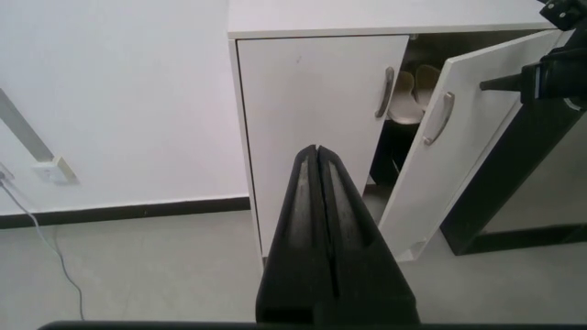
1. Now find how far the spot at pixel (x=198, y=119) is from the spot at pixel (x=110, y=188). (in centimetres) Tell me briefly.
Just about 45.0 centimetres.
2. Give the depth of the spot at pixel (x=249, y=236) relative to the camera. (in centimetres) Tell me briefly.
The spot at pixel (x=249, y=236) sits about 113.9 centimetres away.
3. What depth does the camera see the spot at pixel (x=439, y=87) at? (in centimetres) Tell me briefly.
Roughly 43.9 centimetres.
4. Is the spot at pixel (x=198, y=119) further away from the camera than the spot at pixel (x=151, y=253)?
Nope
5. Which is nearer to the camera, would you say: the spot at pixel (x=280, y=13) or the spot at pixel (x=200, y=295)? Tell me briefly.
Should be the spot at pixel (x=280, y=13).
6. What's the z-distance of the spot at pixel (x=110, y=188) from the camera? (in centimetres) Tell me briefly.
It's about 104.9 centimetres away.
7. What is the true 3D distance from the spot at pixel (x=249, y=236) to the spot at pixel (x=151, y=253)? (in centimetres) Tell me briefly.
Estimated: 35.3 centimetres.
